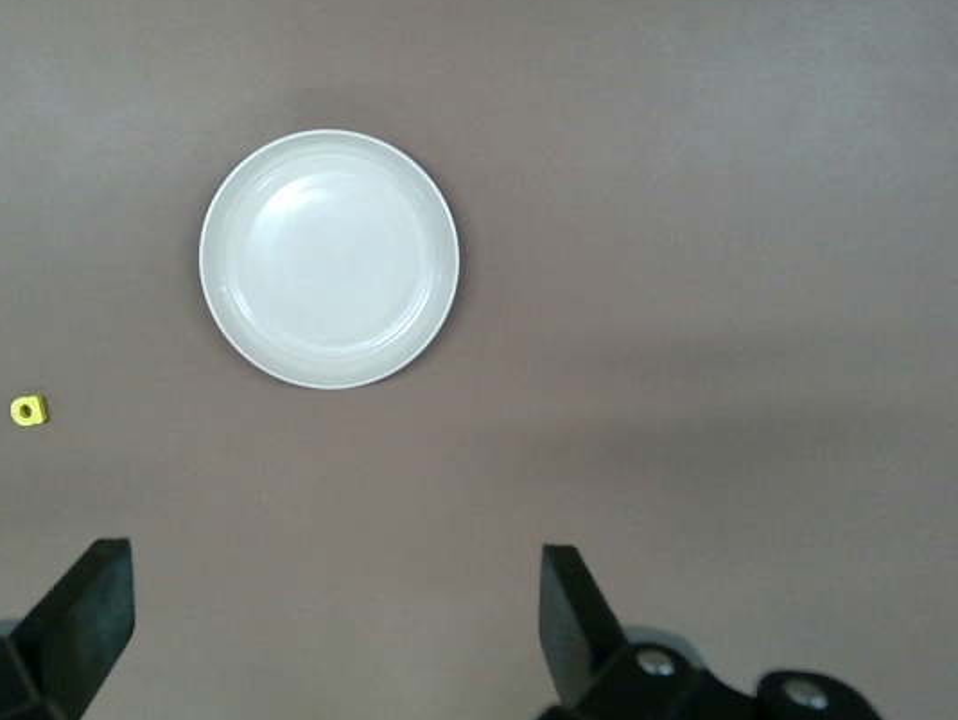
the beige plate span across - 20.2 cm
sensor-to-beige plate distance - 55.2 cm
